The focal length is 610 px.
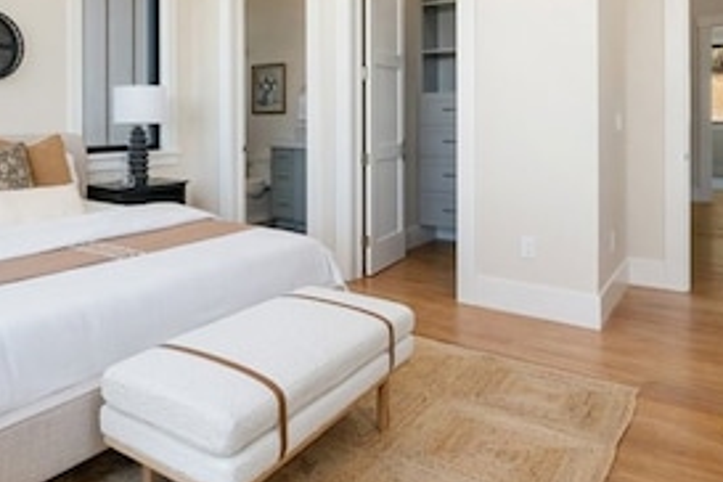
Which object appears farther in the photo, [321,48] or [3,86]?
[321,48]

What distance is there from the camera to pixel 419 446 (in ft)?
7.87

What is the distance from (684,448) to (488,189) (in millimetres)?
1688

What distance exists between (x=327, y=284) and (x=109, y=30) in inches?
105

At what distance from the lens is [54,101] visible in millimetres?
3585

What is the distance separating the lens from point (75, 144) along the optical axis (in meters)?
3.66

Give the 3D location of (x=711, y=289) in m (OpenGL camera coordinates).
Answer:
(2.11, -0.21, -4.74)

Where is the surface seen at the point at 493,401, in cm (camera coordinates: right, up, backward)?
(46, -59, -281)

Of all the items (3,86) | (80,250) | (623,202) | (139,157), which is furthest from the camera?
(623,202)

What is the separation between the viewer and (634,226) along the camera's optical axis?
15.6 feet

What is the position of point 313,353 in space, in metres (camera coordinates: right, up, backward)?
(-0.17, -0.31, -1.89)

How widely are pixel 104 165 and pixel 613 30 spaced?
337 centimetres

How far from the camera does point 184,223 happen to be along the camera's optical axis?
2.88 m

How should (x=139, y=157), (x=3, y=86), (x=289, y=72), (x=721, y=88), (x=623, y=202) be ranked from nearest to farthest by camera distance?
(x=3, y=86) → (x=139, y=157) → (x=623, y=202) → (x=289, y=72) → (x=721, y=88)

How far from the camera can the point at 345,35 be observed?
406 centimetres

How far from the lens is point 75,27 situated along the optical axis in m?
3.61

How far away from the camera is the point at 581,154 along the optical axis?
3.63m

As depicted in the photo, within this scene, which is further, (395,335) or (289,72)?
(289,72)

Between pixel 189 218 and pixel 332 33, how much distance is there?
1.86m

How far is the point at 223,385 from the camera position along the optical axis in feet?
5.32

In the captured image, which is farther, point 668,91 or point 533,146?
point 668,91

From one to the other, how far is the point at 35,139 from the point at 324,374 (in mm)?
2701

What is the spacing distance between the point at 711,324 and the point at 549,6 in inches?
75.5
